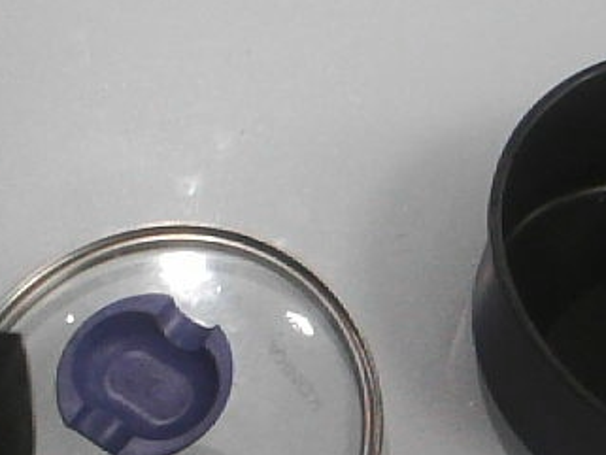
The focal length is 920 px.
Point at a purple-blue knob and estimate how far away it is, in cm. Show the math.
Location: (142, 370)
Edge pixels: (76, 330), (211, 424)
Apparent span = √((211 − 76)² + (424 − 330)²) = 165 px
Real span ≈ 6.0 cm
Depth = focal length × real span ÷ apparent span = 920 × 6.0 ÷ 165 = 33.5 cm
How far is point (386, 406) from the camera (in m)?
0.375
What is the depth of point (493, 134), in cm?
44.9
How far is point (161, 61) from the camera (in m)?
0.471
